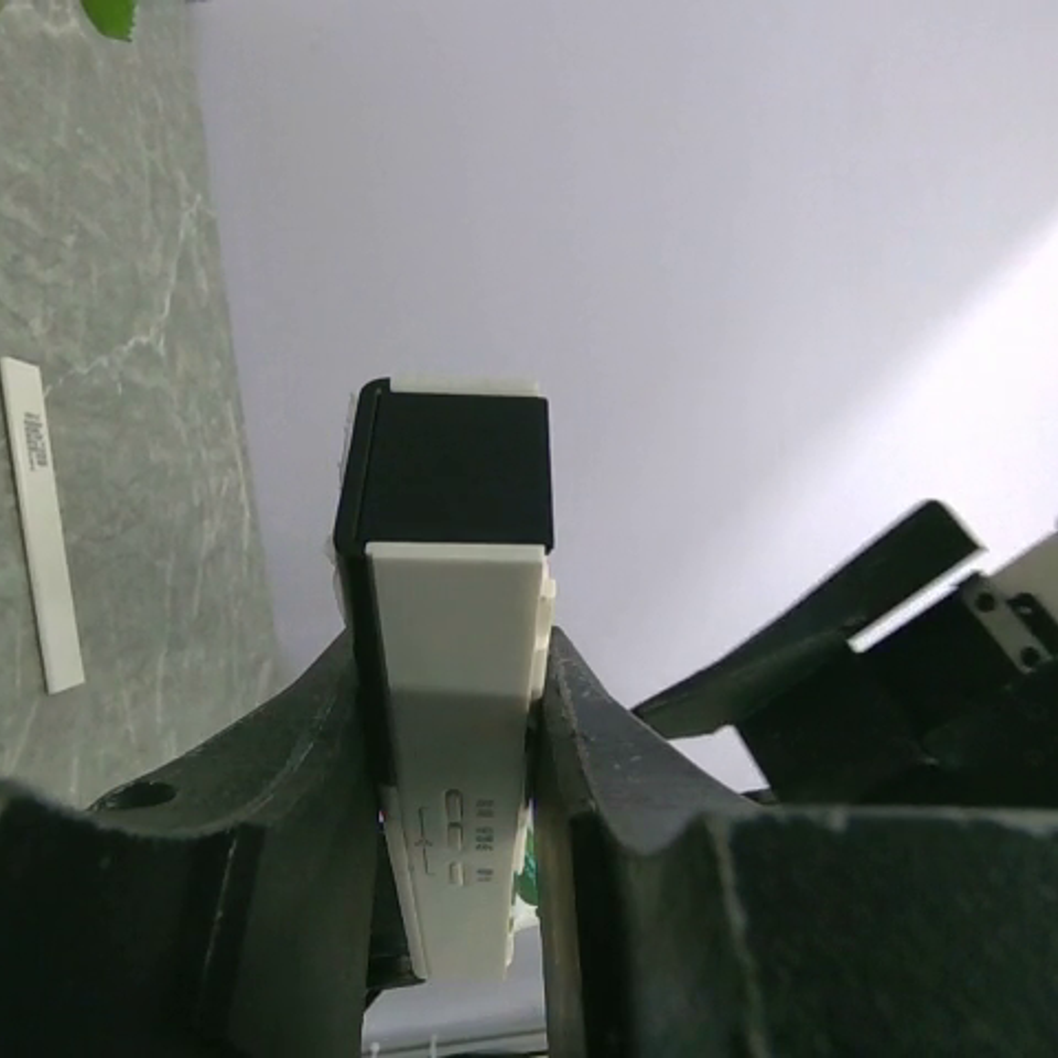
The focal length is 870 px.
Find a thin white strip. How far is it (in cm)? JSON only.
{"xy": [29, 441], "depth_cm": 38.8}
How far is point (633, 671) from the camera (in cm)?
79.4
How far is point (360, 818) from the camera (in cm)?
10.3
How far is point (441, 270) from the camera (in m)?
0.80
